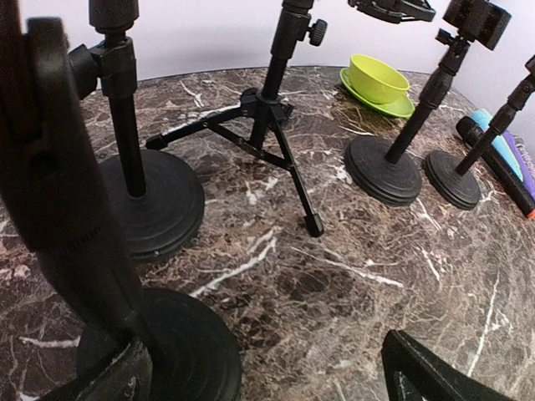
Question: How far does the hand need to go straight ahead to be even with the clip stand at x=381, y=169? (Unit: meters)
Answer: 0.237 m.

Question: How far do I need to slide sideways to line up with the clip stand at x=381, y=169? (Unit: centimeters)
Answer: Right: 13.5 cm.

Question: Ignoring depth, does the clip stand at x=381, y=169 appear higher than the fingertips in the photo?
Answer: Yes.

